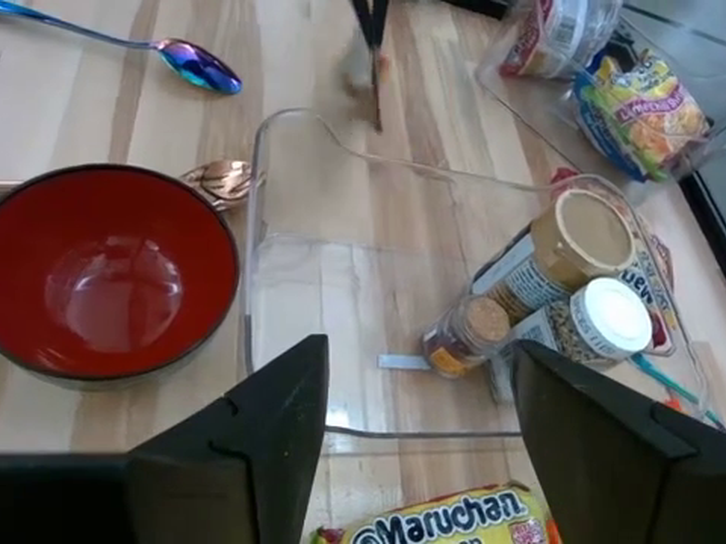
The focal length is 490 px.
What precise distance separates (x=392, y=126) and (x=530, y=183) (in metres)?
0.148

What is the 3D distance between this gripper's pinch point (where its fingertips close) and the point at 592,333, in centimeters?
18.6

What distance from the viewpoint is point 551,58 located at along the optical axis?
1.745 ft

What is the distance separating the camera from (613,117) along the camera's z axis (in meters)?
0.474

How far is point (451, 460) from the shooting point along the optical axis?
310 millimetres

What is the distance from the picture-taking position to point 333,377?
312mm

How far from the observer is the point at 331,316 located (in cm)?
33.3

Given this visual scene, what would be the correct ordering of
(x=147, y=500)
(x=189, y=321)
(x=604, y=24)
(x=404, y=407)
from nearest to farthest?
(x=147, y=500) → (x=189, y=321) → (x=404, y=407) → (x=604, y=24)

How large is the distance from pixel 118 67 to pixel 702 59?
12.638 feet

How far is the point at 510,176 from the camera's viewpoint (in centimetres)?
47.3

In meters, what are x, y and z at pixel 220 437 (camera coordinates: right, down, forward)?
(-0.018, 0.021, 0.062)

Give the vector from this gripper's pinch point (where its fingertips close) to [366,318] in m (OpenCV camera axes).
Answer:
(-0.011, 0.013, 0.233)

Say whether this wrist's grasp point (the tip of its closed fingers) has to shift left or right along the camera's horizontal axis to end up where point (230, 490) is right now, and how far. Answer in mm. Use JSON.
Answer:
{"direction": "left", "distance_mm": 28}

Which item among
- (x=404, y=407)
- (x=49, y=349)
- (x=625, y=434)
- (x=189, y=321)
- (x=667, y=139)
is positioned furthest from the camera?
(x=667, y=139)

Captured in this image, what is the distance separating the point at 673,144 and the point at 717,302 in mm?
169

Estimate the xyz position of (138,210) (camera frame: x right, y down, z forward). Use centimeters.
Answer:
(-12.0, -3.3, 26.6)

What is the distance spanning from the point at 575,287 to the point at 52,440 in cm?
29.3

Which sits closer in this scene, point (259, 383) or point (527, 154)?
point (259, 383)

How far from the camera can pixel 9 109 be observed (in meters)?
0.327

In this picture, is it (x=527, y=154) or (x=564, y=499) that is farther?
(x=527, y=154)

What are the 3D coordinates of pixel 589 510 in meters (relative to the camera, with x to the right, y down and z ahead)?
(0.035, 0.037, 0.074)

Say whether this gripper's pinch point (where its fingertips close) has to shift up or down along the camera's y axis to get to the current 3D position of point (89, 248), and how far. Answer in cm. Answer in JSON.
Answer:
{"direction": "up", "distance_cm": 3.1}

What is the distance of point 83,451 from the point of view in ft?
0.814

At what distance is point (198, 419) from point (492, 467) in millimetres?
292

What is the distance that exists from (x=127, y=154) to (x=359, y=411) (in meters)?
0.234

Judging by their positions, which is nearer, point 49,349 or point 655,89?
point 49,349

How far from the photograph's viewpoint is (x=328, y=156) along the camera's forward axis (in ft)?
1.329
